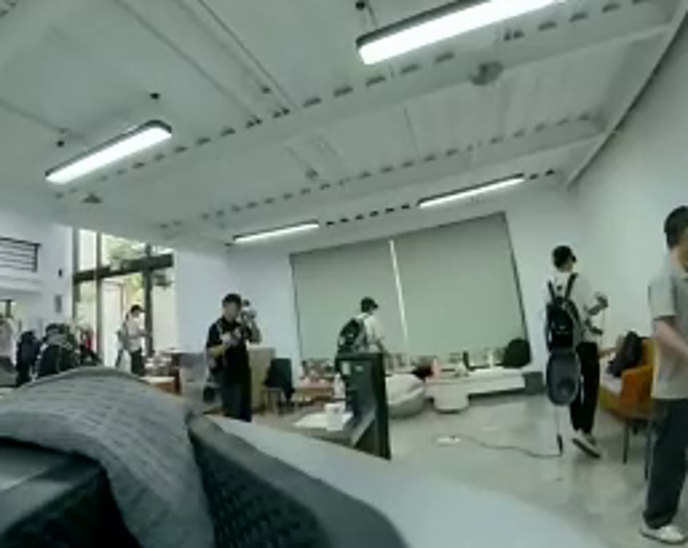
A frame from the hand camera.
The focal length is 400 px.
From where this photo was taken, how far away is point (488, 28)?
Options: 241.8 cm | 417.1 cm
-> 241.8 cm
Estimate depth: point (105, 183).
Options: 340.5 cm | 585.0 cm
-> 340.5 cm
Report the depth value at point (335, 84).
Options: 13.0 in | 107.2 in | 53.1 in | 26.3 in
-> 107.2 in
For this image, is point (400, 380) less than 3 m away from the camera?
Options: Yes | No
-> No
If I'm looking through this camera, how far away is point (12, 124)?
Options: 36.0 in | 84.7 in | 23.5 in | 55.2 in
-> 84.7 in
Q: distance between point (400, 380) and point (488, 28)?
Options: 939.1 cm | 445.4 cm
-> 445.4 cm
